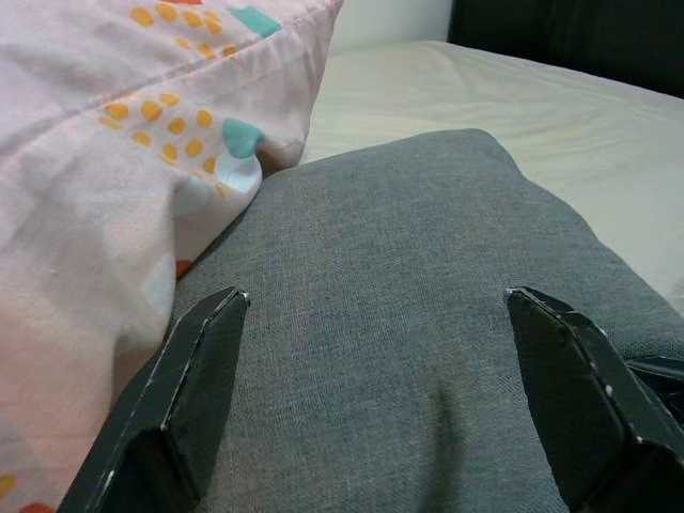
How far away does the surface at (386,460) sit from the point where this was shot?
I'd estimate 141 mm.
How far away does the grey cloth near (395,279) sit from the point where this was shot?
I'd estimate 178 mm.
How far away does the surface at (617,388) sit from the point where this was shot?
I'd estimate 71 mm.
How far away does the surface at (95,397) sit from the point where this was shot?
I'd estimate 92 mm.
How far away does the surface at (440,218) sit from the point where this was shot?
I'd estimate 208 mm.
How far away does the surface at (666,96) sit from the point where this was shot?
I'd estimate 823 mm.
